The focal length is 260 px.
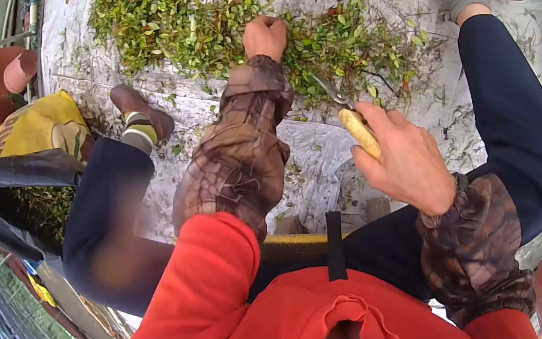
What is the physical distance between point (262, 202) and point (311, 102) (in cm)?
25.2

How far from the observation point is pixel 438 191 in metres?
0.212

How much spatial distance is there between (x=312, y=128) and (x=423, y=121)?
231mm

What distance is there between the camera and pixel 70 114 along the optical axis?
658mm

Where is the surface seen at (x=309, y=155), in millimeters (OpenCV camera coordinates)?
(83, -31, 562)

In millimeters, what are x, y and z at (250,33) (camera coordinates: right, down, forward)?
(-37, -218, 384)

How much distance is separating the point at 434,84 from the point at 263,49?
13.38 inches

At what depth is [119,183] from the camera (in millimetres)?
452

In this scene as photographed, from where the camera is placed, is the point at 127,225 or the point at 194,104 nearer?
the point at 127,225

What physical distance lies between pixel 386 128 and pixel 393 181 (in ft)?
0.169

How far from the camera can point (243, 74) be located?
33.9cm

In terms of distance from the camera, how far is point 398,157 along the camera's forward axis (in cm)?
22.4

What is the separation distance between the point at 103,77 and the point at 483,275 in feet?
3.100

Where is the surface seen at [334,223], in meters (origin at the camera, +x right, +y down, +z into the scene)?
(0.103, 0.090, 0.419)

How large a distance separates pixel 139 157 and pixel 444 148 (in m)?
0.649

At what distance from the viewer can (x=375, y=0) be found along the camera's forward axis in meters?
0.386

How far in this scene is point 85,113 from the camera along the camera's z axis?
77.7 centimetres

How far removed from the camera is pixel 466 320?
213 millimetres

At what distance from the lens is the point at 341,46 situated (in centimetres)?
43.0
